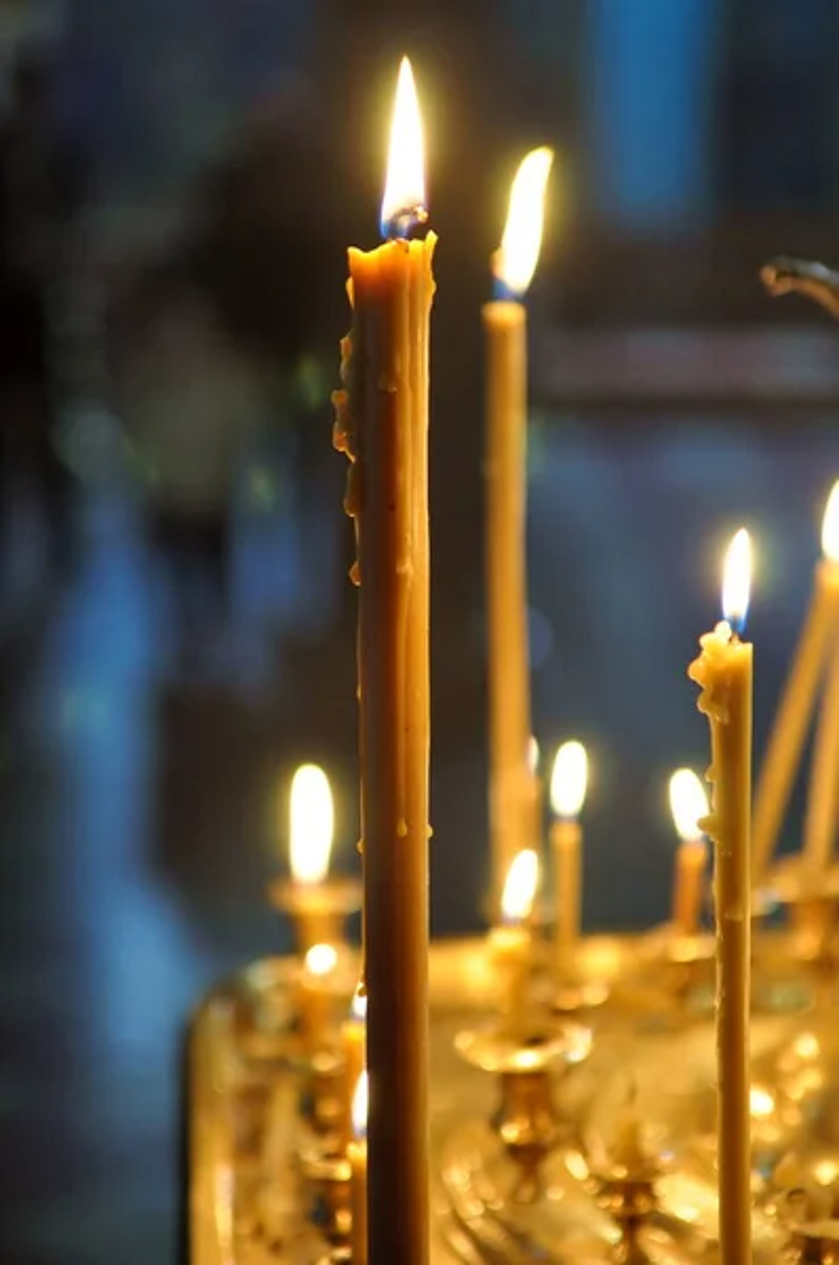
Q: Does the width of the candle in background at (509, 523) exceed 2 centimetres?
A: No
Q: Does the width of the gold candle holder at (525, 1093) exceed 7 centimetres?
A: No
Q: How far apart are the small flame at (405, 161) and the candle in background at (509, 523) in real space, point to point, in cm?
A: 16.7 centimetres or so.
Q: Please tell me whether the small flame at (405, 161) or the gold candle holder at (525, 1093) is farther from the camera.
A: The gold candle holder is deeper.
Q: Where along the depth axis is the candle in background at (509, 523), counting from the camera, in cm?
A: Close to 56.0 centimetres.
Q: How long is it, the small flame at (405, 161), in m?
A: My estimate is 0.027 metres.
